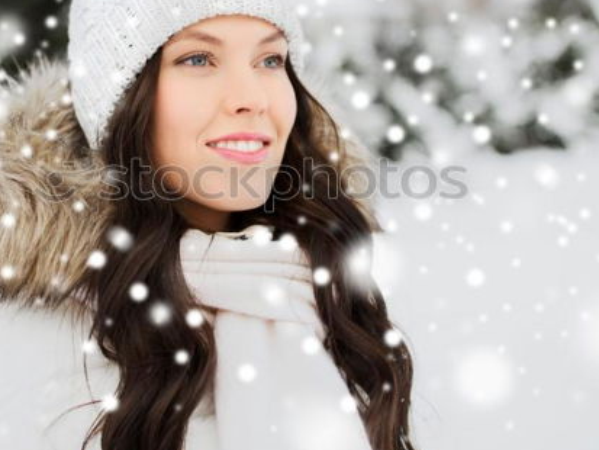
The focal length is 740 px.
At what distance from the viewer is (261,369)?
1474 mm

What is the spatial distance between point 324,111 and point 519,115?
535 cm

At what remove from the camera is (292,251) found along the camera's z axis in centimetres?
164

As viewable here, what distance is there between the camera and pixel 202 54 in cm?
152

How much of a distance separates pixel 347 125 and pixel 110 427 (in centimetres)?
101

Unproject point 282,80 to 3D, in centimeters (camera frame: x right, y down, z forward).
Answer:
(-4, -31, 160)

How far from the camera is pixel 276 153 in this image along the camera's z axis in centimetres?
160

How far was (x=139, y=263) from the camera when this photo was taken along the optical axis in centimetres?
149

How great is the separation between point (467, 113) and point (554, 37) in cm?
115

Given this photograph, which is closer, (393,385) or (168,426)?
(168,426)

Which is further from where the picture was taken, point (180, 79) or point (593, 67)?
point (593, 67)

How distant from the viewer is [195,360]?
1481 mm

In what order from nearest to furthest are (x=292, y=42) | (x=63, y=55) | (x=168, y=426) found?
1. (x=168, y=426)
2. (x=292, y=42)
3. (x=63, y=55)

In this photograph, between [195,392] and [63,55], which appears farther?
[63,55]

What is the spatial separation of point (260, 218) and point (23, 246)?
56cm

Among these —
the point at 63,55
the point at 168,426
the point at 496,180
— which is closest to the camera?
the point at 168,426

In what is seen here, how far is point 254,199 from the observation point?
5.26ft

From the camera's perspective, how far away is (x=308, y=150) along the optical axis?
1.89m

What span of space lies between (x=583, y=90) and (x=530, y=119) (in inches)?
23.2

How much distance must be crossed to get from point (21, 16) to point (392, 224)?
9.02ft

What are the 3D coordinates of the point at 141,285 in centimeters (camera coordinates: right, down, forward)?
(-32, 12, 148)

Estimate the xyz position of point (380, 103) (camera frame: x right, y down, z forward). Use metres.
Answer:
(0.66, -0.99, 6.06)

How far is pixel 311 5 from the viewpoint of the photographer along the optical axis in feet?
18.0
